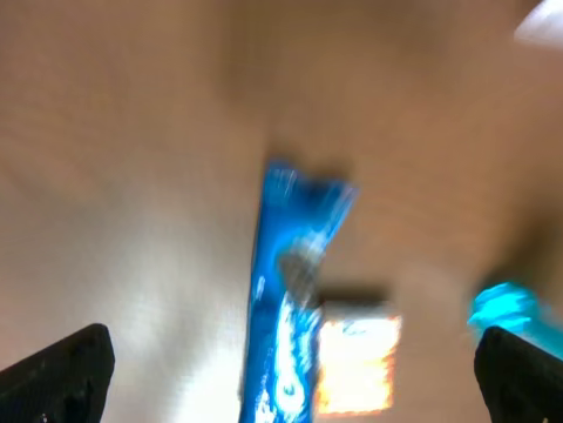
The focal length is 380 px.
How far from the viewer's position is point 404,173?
229mm

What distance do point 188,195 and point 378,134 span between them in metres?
0.116

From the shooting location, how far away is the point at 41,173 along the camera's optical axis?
21.2 cm

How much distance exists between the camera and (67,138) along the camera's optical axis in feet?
0.681

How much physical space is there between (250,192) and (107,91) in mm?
93

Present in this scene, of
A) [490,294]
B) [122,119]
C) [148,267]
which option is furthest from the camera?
[490,294]

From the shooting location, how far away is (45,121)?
204mm

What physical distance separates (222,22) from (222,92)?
35mm

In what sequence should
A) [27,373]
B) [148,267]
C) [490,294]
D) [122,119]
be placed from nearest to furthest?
1. [27,373]
2. [122,119]
3. [148,267]
4. [490,294]

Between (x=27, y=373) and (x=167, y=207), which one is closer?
(x=27, y=373)

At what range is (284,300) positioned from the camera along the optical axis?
0.233 metres

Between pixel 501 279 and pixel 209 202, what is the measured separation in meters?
0.202

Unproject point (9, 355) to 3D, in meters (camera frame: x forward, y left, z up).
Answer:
(0.240, 0.169, -0.090)

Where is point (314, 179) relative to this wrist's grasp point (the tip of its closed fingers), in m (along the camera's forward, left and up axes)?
(0.130, -0.018, 0.053)

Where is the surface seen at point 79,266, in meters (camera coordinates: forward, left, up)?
(0.228, 0.120, -0.032)

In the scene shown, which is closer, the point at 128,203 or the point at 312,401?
the point at 128,203

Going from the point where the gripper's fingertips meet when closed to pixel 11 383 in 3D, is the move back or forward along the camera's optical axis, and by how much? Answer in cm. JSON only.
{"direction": "back", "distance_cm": 2.7}

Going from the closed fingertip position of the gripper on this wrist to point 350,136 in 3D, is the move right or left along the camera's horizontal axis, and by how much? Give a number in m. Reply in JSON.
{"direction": "right", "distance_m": 0.038}

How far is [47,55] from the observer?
196mm

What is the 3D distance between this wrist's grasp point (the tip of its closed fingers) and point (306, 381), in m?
0.159

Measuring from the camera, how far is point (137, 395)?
25.6cm

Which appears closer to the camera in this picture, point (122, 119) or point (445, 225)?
point (122, 119)

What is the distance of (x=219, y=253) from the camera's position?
23.3 cm

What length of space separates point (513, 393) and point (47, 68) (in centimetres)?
23.6

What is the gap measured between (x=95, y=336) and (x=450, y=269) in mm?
223

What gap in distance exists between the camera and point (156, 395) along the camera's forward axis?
257mm

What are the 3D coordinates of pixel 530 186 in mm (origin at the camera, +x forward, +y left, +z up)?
(239, -160, 16)
